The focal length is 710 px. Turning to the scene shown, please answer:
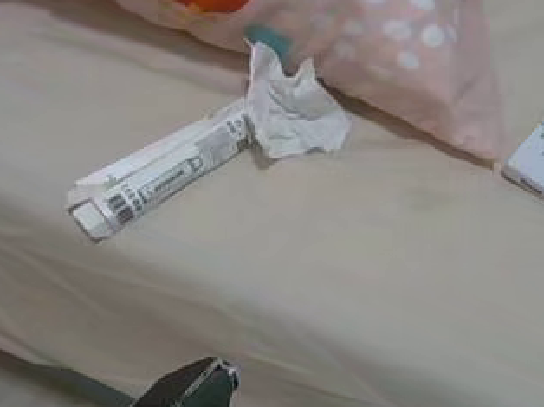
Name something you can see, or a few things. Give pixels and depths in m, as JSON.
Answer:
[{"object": "paper", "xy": [198, 155], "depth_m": 0.471}]

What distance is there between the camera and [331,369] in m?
0.410

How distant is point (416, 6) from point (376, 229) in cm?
14.4

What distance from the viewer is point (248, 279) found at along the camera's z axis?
0.427 metres

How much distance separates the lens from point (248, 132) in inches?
19.01

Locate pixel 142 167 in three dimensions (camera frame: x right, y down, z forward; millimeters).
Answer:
(-79, -22, 463)

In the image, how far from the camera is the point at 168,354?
1.582 ft

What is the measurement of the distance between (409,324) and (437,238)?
66 mm

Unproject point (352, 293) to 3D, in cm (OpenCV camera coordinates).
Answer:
(4.9, 5.4, 41.7)

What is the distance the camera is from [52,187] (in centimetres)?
47.0

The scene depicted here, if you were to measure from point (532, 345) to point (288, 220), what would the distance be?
17.0 cm

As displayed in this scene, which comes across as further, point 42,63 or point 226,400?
point 42,63

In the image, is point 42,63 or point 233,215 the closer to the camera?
point 233,215

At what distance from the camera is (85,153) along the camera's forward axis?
486 mm

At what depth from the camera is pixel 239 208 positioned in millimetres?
456

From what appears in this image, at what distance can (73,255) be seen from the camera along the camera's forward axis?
0.468 m

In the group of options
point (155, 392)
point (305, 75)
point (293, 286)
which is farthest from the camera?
point (305, 75)

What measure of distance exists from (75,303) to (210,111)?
0.530 feet
